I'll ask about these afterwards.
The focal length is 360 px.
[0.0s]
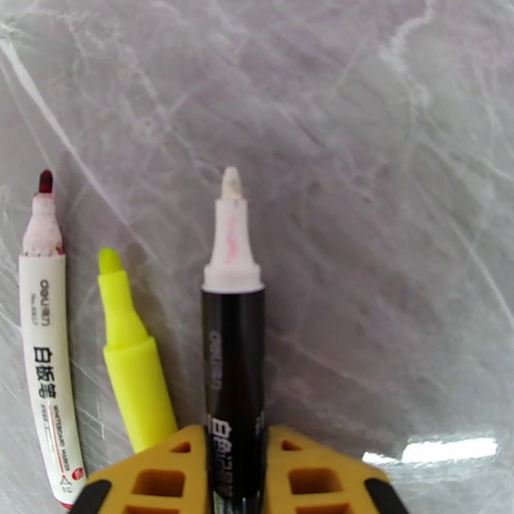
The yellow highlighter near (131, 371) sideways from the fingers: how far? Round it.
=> Left by 3 centimetres
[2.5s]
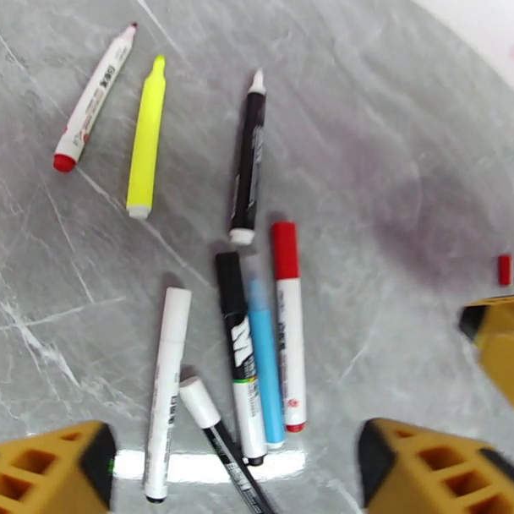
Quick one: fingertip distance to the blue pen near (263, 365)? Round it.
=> 13 centimetres
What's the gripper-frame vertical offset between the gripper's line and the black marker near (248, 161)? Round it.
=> Up by 4 centimetres
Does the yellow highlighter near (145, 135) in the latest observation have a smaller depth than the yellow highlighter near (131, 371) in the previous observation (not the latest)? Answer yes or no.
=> No
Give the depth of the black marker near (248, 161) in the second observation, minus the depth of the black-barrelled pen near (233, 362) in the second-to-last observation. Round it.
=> 15 centimetres
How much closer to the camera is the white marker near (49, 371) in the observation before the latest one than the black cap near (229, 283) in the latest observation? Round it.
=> 12 centimetres
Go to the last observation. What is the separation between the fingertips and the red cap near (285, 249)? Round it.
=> 16 centimetres
